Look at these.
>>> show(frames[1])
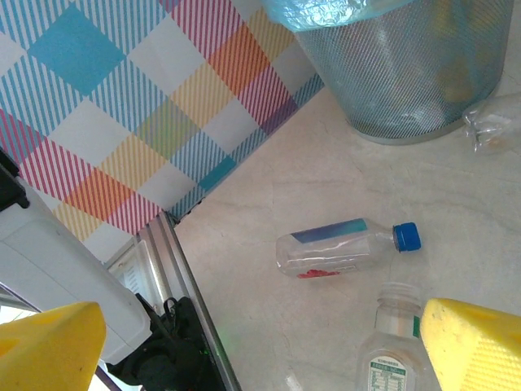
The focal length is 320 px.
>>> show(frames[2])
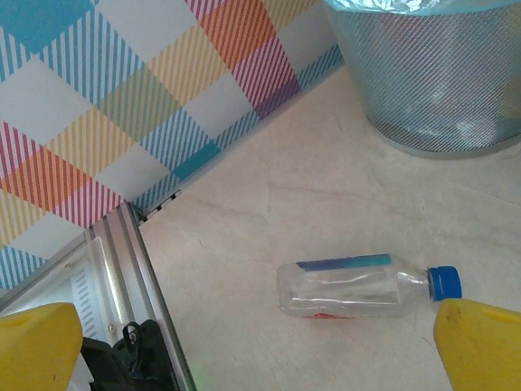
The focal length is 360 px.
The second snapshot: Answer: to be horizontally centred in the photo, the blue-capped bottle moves left.
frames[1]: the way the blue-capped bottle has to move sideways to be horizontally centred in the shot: left.
